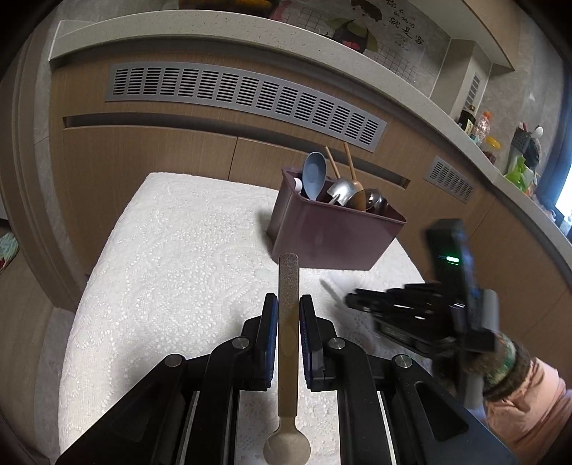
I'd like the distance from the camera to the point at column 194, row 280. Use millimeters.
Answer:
232 millimetres
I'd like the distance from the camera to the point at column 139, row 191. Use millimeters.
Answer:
313 millimetres
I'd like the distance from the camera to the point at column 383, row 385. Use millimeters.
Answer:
59 millimetres
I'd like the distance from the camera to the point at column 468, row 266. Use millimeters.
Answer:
121 millimetres
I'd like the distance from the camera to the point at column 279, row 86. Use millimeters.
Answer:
328 millimetres
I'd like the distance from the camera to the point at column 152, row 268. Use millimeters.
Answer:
221 millimetres
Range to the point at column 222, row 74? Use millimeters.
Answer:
295 millimetres
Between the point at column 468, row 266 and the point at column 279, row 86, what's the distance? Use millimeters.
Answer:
393 millimetres
